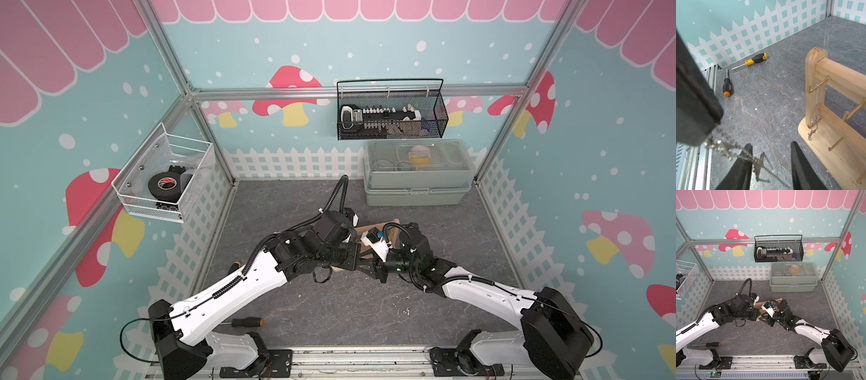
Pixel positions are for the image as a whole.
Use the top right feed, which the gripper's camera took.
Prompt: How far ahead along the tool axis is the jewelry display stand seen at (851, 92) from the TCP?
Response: approximately 3.3 cm

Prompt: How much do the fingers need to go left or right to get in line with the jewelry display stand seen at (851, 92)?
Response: right 8.0 cm

